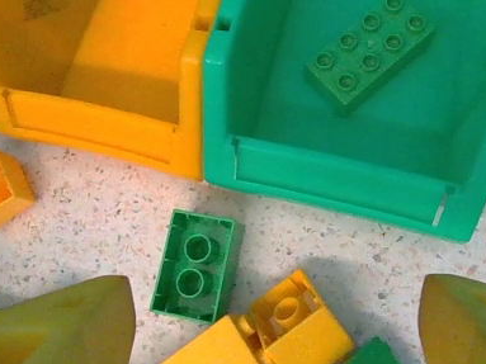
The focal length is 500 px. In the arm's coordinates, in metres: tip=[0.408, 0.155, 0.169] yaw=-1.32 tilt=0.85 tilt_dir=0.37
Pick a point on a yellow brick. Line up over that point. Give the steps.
Yellow brick: at (301, 336)
Going straight down, the gripper lands at: (316, 309)
Gap right in the picture ≈ -0.007 m
Gap up in the picture ≈ -0.011 m
Picture right, in the arm's axes = (cos(yaw), sin(yaw)) = (cos(-1.32), sin(-1.32)) = (0.248, -0.969)
Picture up, in the arm's axes = (-sin(yaw), cos(yaw)) = (0.969, 0.248)
Move = gap right × picture right + gap up × picture up = -0.007 × (0.248, -0.969) + (-0.011) × (0.969, 0.248) = (-0.012, 0.004) m
Goal = tip + move = (0.408, 0.155) + (-0.012, 0.004) = (0.396, 0.159) m
Length of the move = √((-0.012)² + 0.004²) = 0.013 m
Lined up already (within 0.02 m)? 0.013 < 0.02, so yes
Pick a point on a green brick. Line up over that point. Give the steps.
Green brick: at (358, 64)
Going straight down, the gripper lands at: (316, 309)
Gap right in the picture ≈ 0.026 m
Gap up in the picture ≈ 0.115 m
Picture right, in the arm's axes = (cos(yaw), sin(yaw)) = (cos(-1.32), sin(-1.32)) = (0.248, -0.969)
Picture up, in the arm's axes = (-sin(yaw), cos(yaw)) = (0.969, 0.248)
Move = gap right × picture right + gap up × picture up = 0.026 × (0.248, -0.969) + 0.115 × (0.969, 0.248) = (0.118, 0.003) m
Goal = tip + move = (0.408, 0.155) + (0.118, 0.003) = (0.526, 0.158) m
Length of the move = √(0.118² + 0.003²) = 0.118 m
Lined up already (within 0.02 m)? 0.118 ≥ 0.02, so no
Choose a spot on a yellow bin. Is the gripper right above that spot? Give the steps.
Yellow bin: at (86, 10)
Going straight down, the gripper lands at: (316, 309)
Gap right in the picture ≈ -0.133 m
Gap up in the picture ≈ 0.171 m
Picture right, in the arm's axes = (cos(yaw), sin(yaw)) = (cos(-1.32), sin(-1.32)) = (0.248, -0.969)
Picture up, in the arm's axes = (-sin(yaw), cos(yaw)) = (0.969, 0.248)
Move = gap right × picture right + gap up × picture up = -0.133 × (0.248, -0.969) + 0.171 × (0.969, 0.248) = (0.133, 0.171) m
Goal = tip + move = (0.408, 0.155) + (0.133, 0.171) = (0.541, 0.326) m
Length of the move = √(0.133² + 0.171²) = 0.217 m
Lined up (within 0.02 m)? 0.217 ≥ 0.02, so no
